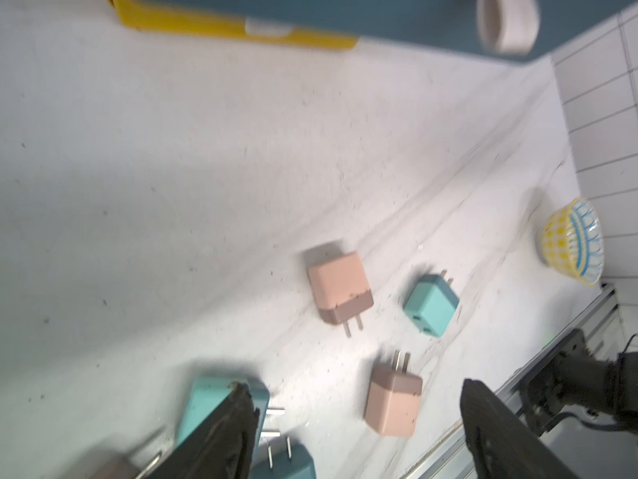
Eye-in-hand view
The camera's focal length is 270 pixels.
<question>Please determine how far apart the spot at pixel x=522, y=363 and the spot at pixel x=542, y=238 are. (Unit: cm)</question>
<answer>17.6 cm.</answer>
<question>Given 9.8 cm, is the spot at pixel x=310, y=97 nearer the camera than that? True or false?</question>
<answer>False.</answer>
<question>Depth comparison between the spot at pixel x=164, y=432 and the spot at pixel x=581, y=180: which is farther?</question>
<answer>The spot at pixel x=581, y=180.</answer>
